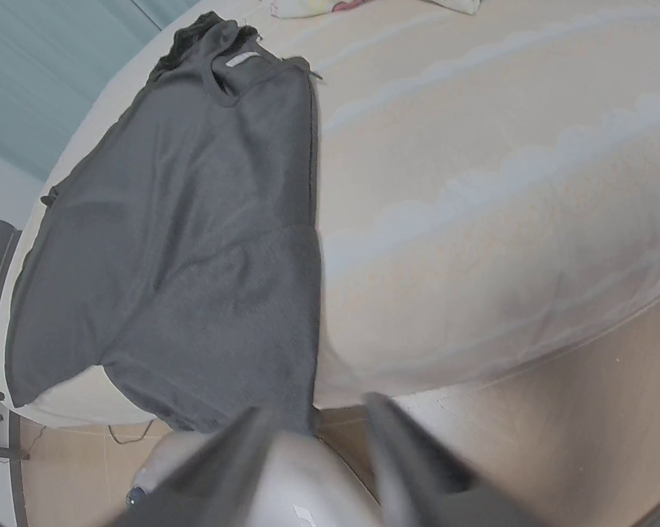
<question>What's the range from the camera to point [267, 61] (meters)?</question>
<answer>0.194</answer>
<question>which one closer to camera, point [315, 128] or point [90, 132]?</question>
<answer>point [315, 128]</answer>
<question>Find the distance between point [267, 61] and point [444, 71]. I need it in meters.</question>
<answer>0.147</answer>
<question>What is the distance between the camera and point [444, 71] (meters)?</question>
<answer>0.127</answer>
